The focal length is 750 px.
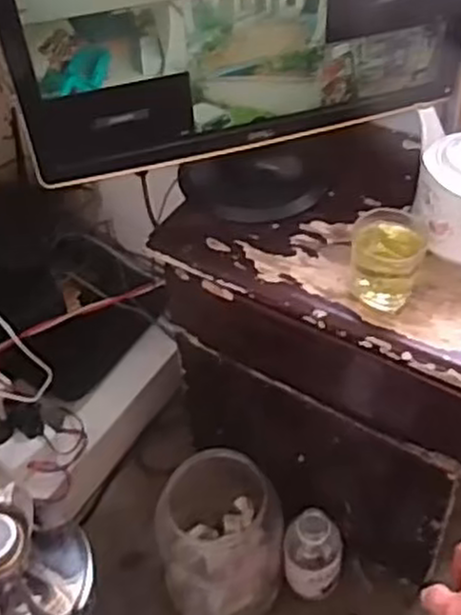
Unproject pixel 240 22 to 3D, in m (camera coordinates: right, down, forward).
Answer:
(0.009, -0.282, 0.703)

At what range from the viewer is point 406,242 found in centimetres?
73.6

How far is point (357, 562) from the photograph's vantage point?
1.079 meters

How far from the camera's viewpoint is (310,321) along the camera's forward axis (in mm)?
752

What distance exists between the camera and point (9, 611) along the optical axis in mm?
777

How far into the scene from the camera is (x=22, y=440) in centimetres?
109.1

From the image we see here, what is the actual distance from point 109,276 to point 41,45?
23.98 inches

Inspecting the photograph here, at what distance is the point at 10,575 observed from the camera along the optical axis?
29.36 inches

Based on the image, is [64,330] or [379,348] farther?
[64,330]

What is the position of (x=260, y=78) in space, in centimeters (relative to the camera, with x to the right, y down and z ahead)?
(3.2, -24.4, 76.6)

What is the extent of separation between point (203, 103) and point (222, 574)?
1.958 feet

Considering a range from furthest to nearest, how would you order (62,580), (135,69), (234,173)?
(234,173) > (62,580) > (135,69)

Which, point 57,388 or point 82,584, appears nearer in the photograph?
point 82,584

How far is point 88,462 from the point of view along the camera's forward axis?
3.656ft

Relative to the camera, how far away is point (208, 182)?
0.889m

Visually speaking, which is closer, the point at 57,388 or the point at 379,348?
the point at 379,348

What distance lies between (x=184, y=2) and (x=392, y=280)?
33.6 centimetres

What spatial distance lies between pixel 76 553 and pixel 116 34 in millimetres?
516

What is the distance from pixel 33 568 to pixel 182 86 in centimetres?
48.8

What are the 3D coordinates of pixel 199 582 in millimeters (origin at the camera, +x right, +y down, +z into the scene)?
(-38, 349, 1049)

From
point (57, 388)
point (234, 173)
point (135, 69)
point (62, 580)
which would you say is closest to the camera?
point (135, 69)

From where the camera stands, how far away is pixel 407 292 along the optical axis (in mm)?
736

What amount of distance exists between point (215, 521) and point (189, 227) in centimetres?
48.7
